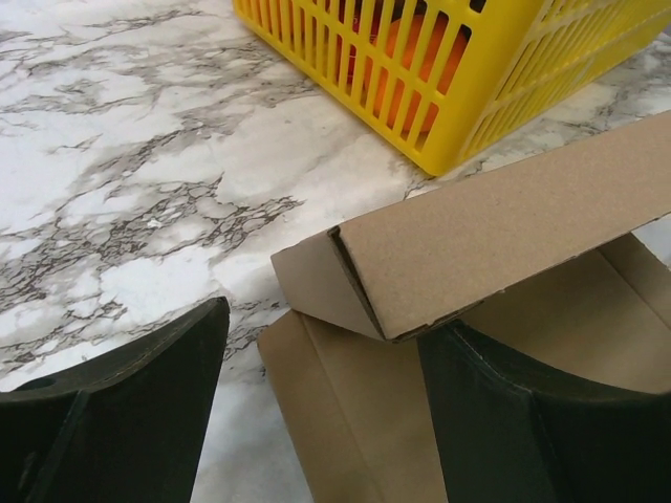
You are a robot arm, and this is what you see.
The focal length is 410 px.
From the camera's view, the box seen at 522,250 is located, with respect to the hand, on the right.
Against the box seen at 522,250, in depth from the camera, the yellow basket seen at 532,51 is farther.
Vertical direction of the box seen at 522,250 from the yellow basket seen at 532,51 in the frame: down
